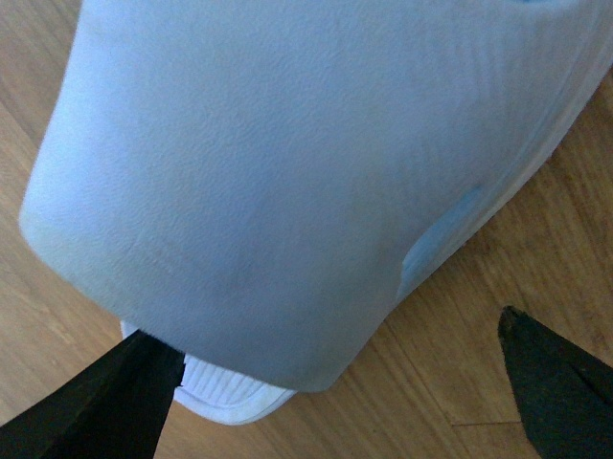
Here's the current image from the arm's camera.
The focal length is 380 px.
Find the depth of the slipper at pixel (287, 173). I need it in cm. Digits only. 6.0
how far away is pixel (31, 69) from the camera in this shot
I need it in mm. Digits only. 140
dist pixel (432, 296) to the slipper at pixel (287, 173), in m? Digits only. 0.078
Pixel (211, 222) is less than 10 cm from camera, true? yep
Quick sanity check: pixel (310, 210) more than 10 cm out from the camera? nope
